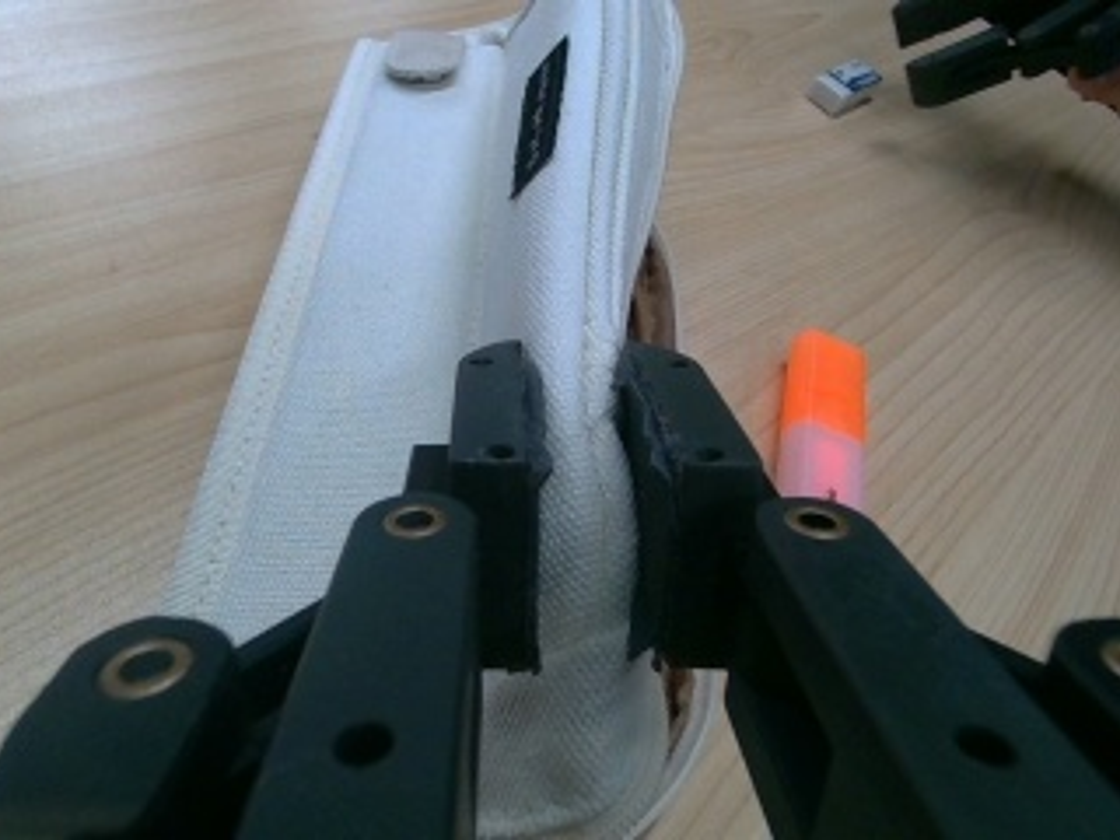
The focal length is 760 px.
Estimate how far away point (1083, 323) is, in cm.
32.3
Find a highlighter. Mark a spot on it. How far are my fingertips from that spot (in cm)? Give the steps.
Where the fingertips would meet: pixel (592, 434), depth ≈ 11.2 cm
Highlighter: pixel (820, 421), depth ≈ 22.3 cm
Ahead = object depth - fingertip depth = 22.3 - 11.2 = 11.1 cm
Right of the fingertips ≈ 7.7 cm
Down from the fingertips ≈ -0.2 cm
Total distance = √(ahead² + right² + down²) = √(11.1² + 7.7² + (-0.2)²) = 13.5 cm
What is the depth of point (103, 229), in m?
0.210
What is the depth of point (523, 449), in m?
0.086
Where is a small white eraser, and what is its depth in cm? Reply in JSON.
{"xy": [841, 85], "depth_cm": 36.2}
